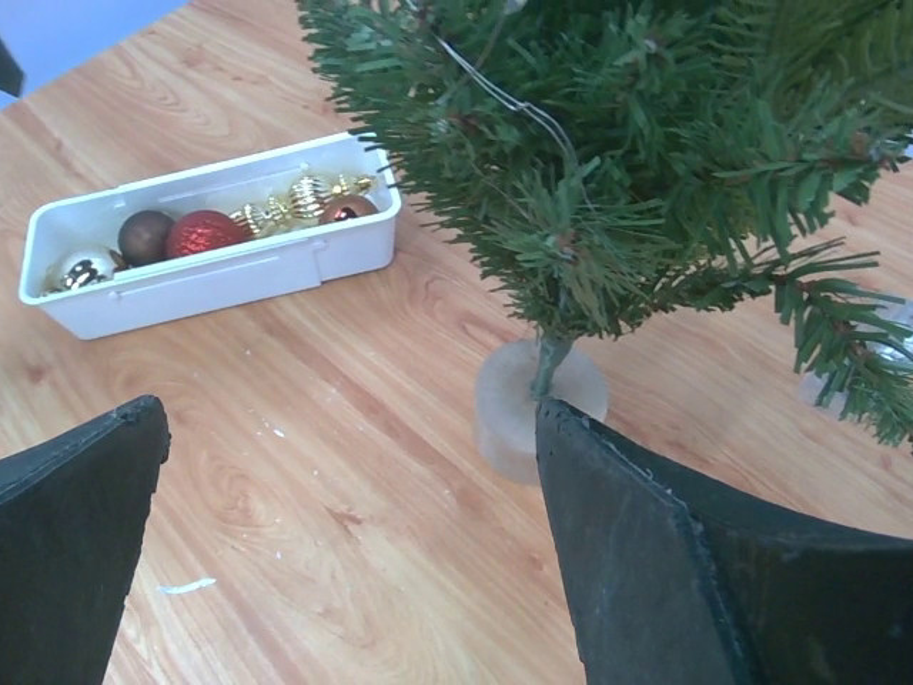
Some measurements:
**If we want the gripper farther from the dark brown ball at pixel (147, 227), do we nudge it right or left?**
right

**Should the white tray at pixel (277, 264) be slid right or left to be centred horizontally, assuming the camera doesn't move?**
right

**Which way — right or left — should the gripper move to back off from the red glitter bauble?**
right

